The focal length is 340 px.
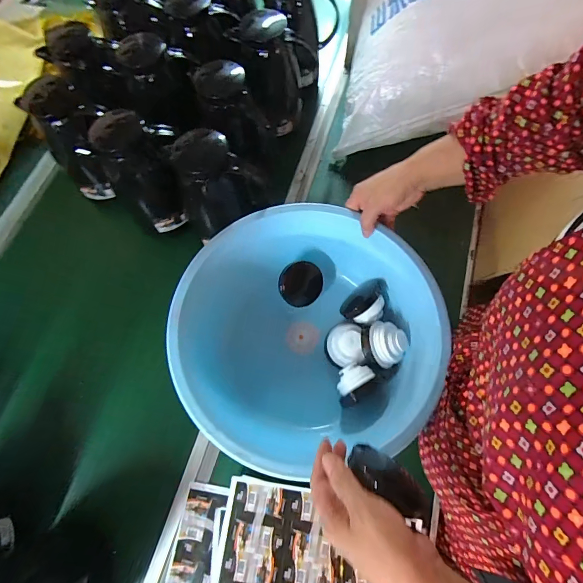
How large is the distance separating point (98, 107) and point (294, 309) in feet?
1.493

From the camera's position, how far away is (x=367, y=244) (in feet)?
1.762

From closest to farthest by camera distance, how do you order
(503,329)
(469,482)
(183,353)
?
(503,329) → (469,482) → (183,353)

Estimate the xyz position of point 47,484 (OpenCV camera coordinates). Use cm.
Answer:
(-40.2, 31.9, 56.6)

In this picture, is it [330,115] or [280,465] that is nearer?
[280,465]

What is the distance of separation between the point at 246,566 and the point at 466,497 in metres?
0.306

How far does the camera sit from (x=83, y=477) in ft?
1.968

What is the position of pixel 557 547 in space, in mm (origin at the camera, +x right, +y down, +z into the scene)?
(151, 145, 195)

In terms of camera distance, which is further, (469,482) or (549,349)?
(469,482)

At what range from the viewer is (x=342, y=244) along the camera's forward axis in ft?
1.854

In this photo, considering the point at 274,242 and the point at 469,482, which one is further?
the point at 274,242

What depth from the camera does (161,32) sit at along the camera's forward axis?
64.7cm

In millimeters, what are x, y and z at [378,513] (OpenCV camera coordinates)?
(71, 182, 281)

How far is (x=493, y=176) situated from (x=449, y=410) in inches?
10.98

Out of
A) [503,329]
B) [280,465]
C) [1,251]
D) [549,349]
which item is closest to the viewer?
[549,349]

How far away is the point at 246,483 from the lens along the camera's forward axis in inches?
19.86

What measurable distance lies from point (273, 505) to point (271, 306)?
29.2cm

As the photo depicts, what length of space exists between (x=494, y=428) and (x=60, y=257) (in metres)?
0.827

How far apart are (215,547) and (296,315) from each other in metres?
0.360

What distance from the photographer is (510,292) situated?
0.927ft

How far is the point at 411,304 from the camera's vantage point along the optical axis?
0.513 meters

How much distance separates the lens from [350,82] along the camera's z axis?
676 mm

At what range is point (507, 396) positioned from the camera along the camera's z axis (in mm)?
241
